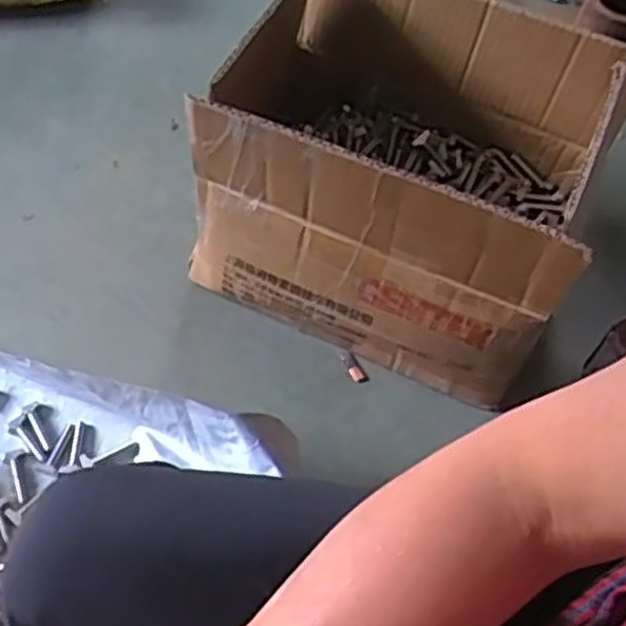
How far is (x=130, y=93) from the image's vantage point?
3.353 ft

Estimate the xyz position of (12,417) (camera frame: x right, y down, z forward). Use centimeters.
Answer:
(-29.2, 10.1, 75.3)

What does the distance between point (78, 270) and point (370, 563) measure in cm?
61.9

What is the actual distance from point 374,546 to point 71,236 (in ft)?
2.15

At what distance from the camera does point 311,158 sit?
63.0 centimetres

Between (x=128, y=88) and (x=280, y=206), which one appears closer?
(x=280, y=206)

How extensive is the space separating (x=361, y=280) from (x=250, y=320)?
165 millimetres

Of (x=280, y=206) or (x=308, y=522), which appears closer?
(x=308, y=522)

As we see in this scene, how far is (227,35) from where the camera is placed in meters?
1.09

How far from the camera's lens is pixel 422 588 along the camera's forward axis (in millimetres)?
337

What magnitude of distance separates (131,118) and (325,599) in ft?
2.60

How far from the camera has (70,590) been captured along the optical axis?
37.3cm

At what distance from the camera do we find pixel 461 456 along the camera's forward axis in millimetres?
359

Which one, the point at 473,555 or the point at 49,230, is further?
the point at 49,230

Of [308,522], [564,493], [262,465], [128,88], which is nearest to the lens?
[564,493]

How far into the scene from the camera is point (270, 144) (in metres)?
0.63

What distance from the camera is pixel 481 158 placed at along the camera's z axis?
83.5 cm

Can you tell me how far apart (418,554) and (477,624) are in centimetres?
4.3

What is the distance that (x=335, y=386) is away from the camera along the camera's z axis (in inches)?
32.29

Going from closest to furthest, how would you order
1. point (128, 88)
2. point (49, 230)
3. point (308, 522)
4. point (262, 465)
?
1. point (308, 522)
2. point (262, 465)
3. point (49, 230)
4. point (128, 88)

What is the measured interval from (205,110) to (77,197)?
1.132 feet

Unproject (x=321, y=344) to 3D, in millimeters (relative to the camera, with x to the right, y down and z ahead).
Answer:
(9, 34, 845)

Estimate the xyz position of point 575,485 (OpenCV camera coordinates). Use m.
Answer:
(0.105, 0.069, 0.323)
